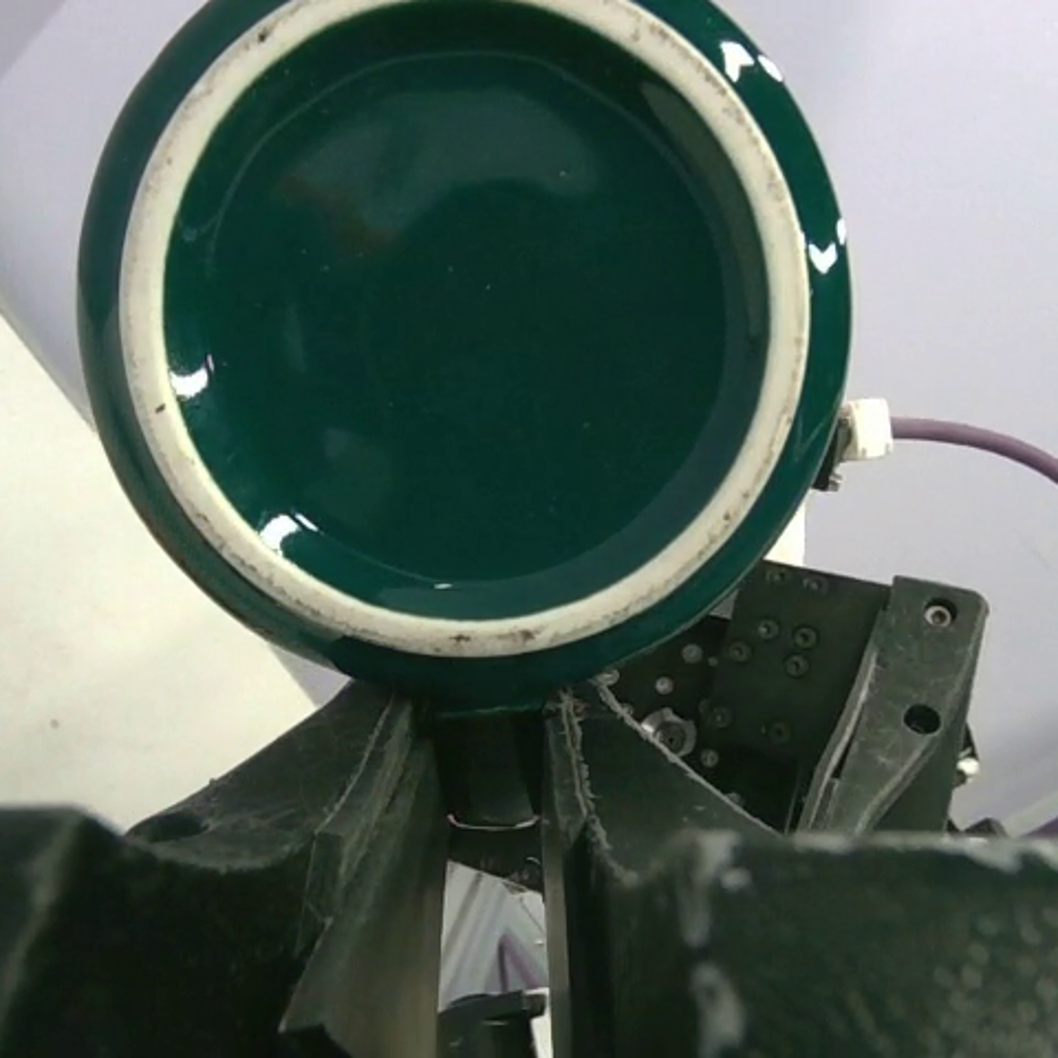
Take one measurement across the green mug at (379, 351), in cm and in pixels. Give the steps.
True span: about 7.6 cm
Endpoints: (82, 351), (845, 351)
Span in the image = 845 - 82 = 763 px
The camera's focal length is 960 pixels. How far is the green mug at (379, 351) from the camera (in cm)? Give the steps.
Distance from the camera = focal length * true span / span in the image = 960 * 7.6 / 763 = 9.6 cm
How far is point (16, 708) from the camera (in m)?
0.576
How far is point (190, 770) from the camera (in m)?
0.661
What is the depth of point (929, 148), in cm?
71.1
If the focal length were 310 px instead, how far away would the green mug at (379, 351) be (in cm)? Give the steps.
Distance from the camera = focal length * true span / span in the image = 310 * 7.6 / 763 = 3.1 cm
